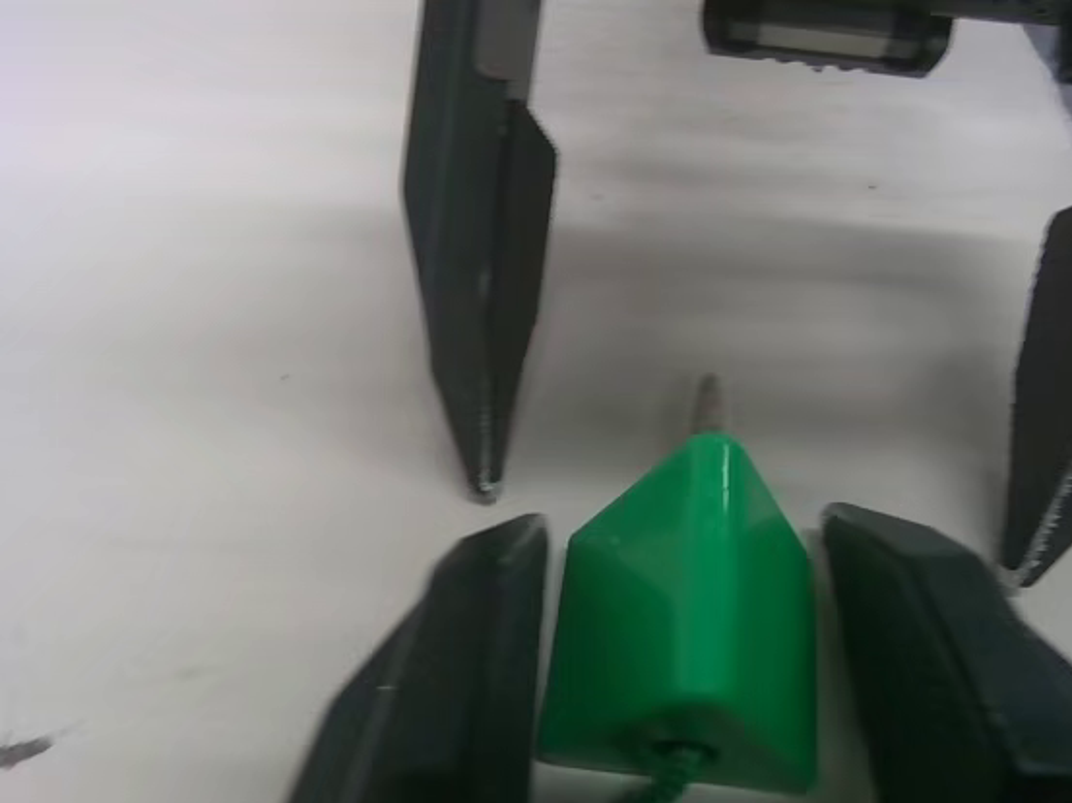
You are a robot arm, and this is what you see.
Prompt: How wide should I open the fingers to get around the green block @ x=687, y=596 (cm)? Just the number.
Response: 2.9

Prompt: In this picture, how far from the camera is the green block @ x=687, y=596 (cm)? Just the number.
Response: 7.5

